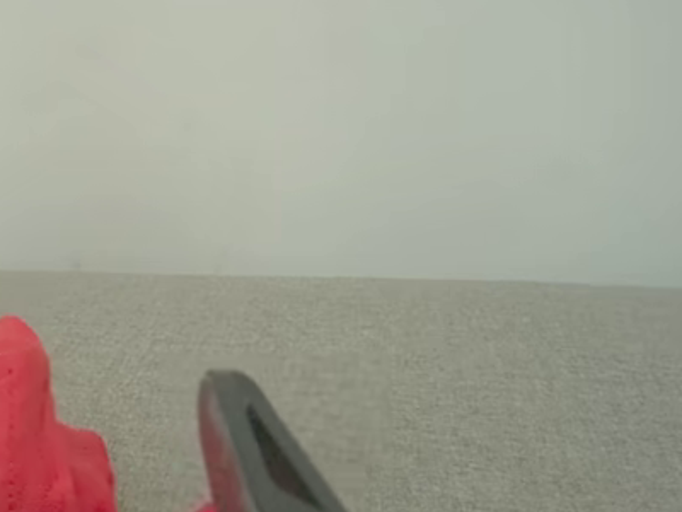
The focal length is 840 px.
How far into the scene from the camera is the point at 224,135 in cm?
55.4

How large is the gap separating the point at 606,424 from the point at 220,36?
334 mm

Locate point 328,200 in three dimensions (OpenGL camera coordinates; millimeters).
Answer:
(-10, 35, -567)

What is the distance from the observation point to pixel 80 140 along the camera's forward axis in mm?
557

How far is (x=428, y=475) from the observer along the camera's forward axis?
0.893 ft

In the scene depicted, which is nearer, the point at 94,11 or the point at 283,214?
the point at 94,11

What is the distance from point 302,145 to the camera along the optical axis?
555 millimetres

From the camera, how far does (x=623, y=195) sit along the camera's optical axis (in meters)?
0.557

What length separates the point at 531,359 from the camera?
34.2 cm

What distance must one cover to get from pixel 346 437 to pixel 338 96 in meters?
0.299

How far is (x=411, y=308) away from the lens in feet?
1.263

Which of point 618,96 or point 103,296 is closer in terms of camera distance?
point 103,296

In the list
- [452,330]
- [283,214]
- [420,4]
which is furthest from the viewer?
[283,214]

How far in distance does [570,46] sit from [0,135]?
0.348 metres

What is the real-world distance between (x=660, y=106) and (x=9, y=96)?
38.4 cm

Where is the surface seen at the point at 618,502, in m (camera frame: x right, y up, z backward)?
(0.077, -0.071, -0.266)

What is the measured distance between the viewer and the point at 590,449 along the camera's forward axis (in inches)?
11.43

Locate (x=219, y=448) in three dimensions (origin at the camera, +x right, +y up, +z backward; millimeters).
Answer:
(-13, -22, -97)

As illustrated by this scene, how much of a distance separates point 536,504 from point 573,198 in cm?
32.2

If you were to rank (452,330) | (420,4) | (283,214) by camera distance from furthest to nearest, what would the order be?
(283,214) → (420,4) → (452,330)

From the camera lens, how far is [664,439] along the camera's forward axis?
297mm

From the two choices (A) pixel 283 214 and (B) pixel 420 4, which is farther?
(A) pixel 283 214

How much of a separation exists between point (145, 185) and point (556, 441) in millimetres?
355
